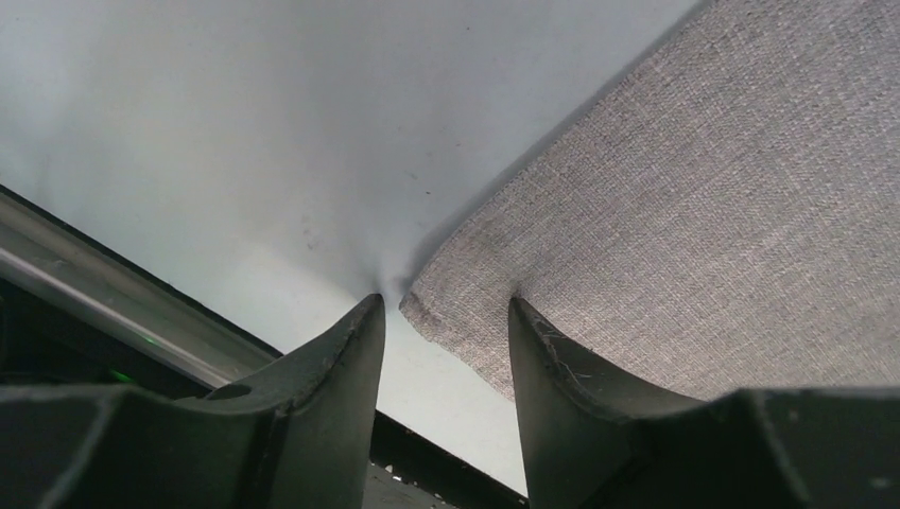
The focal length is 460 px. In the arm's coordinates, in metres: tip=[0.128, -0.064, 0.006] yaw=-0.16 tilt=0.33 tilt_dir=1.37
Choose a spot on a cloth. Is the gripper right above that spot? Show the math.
Cloth: pixel (692, 233)
Spot straight below the gripper: (447, 304)
Offset right in the picture ≈ 0.075 m
Offset up in the picture ≈ 0.026 m
Picture right, in the arm's axes = (cos(yaw), sin(yaw)) = (cos(-0.16), sin(-0.16)) = (0.987, -0.159)
Picture up, in the arm's axes = (-sin(yaw), cos(yaw)) = (0.159, 0.987)
Move = offset right × picture right + offset up × picture up = 0.075 × (0.987, -0.159) + 0.026 × (0.159, 0.987) = (0.078, 0.014) m
Goal = tip + move = (0.128, -0.064) + (0.078, 0.014) = (0.206, -0.050) m
Distance to move = √(0.078² + 0.014²) = 0.079 m
Lined up (within 0.02 m)? 0.079 ≥ 0.02, so no
